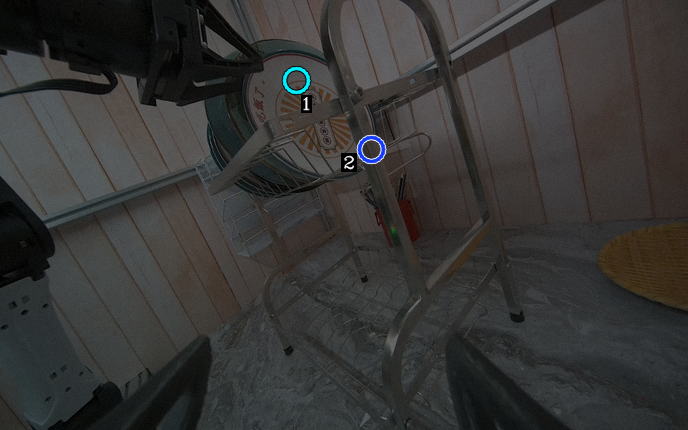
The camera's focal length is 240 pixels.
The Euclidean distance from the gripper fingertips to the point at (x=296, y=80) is 12.7 inches.
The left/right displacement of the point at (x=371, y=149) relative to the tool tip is 1.5 inches to the right.
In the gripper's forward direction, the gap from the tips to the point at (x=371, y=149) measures 5.1 inches.
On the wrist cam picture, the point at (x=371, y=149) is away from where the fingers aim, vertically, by 1.7 inches up.
